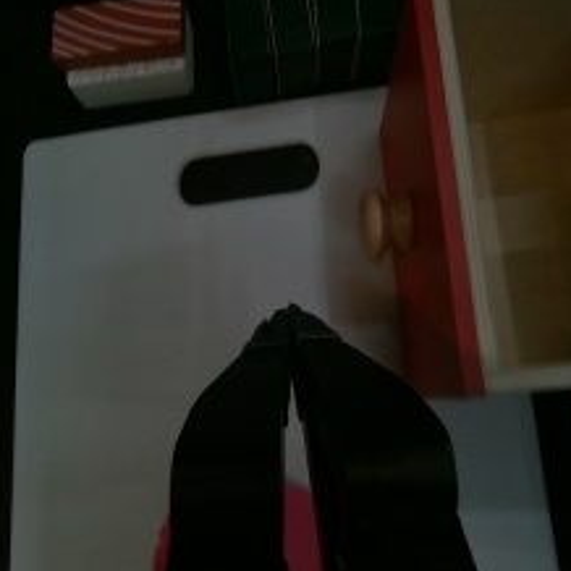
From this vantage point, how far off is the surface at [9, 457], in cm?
The depth is 23.0 cm.

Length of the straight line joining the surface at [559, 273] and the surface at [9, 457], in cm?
Around 31.9 cm, point to point.

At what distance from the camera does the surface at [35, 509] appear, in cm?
I'd say 22.1 cm.

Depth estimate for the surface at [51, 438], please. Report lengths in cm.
Estimated at 22.7 cm.

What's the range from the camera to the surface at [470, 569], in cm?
6.8 cm, roughly.

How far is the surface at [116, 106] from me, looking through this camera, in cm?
Looks like 26.1 cm.

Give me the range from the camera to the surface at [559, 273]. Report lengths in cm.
Estimated at 22.6 cm.

